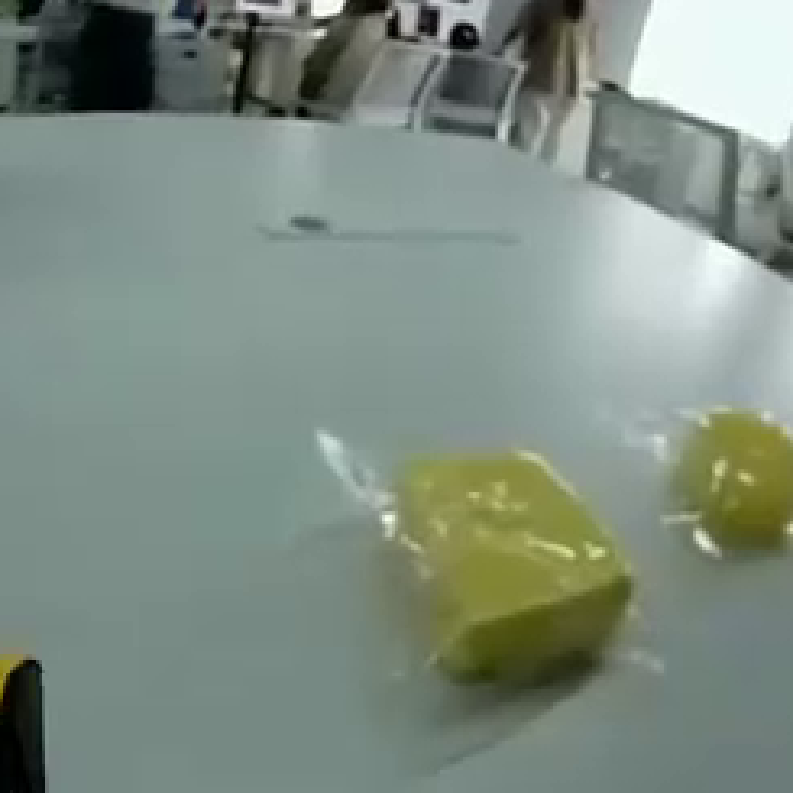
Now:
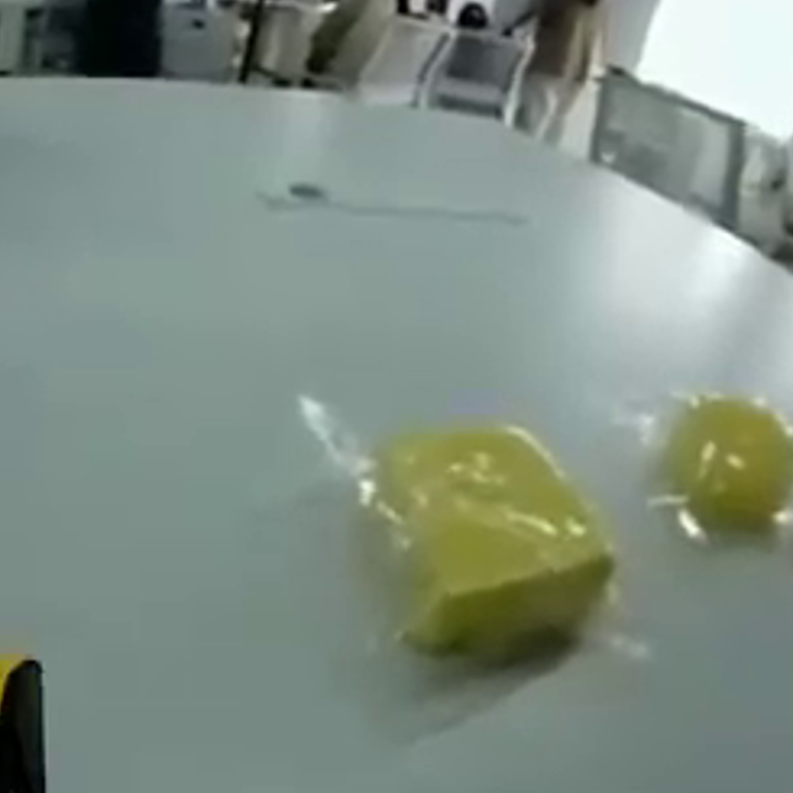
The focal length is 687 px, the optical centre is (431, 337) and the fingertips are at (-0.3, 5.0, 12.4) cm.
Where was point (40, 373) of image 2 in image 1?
[52, 411]
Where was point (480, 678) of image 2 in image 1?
[509, 702]
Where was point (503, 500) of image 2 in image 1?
[522, 526]
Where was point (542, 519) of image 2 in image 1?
[561, 544]
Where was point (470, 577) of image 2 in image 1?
[494, 605]
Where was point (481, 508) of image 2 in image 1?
[500, 535]
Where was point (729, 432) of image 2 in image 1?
[740, 447]
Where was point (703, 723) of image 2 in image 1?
[723, 735]
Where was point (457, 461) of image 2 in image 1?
[475, 489]
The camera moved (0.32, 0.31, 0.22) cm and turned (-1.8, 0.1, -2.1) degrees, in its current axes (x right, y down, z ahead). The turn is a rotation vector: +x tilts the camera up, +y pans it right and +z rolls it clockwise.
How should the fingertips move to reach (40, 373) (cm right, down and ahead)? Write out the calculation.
In image 1: (52, 411)
Lens distortion: too large to triangulate
Depth by eye ≈ 26.8 cm
Right of the camera ≈ -17.3 cm
Down from the camera ≈ 1.6 cm
From the fingertips = (right, down, depth) - fingertips = (-17.3, 1.6, 26.8) - (-0.3, 5.0, 12.4) = (-17.0, -3.4, 14.4) cm
Between the fingers? no
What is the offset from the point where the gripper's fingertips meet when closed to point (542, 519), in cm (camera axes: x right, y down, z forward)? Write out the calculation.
In image 1: (561, 544)
Lens distortion: small
With the camera's turn undone = (561, 544) rotated by (1.8, -0.1, 2.1) degrees = (551, 525)
Disparity in x = 551 - 542 = 9 px, too small to triangulate
Depth by eye ≈ 25.0 cm
Right of the camera ≈ 4.2 cm
Down from the camera ≈ 6.8 cm
From the fingertips = (right, down, depth) - fingertips = (4.2, 6.8, 25.0) - (-0.3, 5.0, 12.4) = (4.5, 1.8, 12.6) cm
Between the fingers? no
